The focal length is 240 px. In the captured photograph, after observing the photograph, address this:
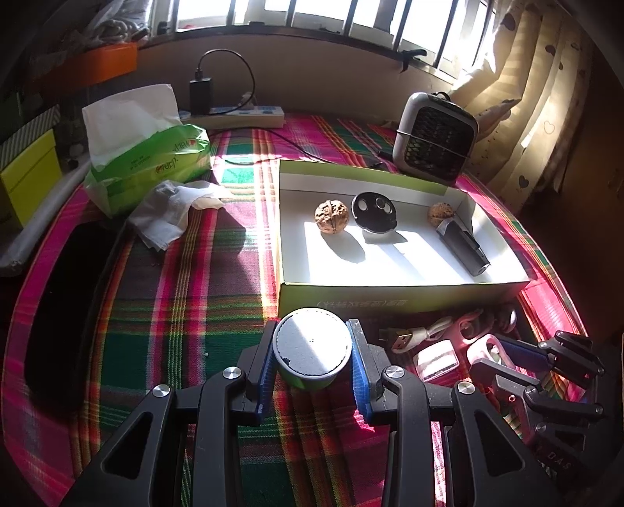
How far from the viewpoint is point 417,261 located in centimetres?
20.2

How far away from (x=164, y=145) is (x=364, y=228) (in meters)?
0.225

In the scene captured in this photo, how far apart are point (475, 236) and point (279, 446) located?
293 millimetres

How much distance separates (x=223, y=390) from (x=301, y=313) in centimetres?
5.0

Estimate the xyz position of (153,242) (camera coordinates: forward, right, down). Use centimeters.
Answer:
(15.8, -12.3, -1.8)

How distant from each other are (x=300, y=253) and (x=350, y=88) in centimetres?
53.2

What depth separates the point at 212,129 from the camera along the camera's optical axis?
13.47 inches

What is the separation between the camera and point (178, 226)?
0.165 meters

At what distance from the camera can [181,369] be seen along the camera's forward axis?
115 millimetres

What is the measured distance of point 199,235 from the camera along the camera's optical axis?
0.180 meters

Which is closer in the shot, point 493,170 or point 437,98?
point 437,98

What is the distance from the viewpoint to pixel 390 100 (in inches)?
19.93

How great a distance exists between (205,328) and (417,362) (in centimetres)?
13.2

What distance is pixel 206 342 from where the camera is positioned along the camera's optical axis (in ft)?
0.423

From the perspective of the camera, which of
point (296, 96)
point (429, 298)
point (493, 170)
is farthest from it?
point (493, 170)

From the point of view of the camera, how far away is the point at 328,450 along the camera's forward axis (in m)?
0.100

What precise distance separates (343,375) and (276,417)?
4.5 cm

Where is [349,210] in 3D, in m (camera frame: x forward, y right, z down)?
(0.231, 0.037, -0.054)

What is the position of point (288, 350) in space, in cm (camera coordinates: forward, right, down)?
(9.5, -1.0, 3.5)

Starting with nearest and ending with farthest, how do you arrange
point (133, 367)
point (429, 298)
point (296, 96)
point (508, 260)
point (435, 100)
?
point (133, 367) < point (429, 298) < point (508, 260) < point (435, 100) < point (296, 96)

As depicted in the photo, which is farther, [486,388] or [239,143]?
[239,143]

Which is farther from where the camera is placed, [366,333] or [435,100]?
[435,100]

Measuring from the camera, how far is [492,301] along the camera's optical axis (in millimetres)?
172
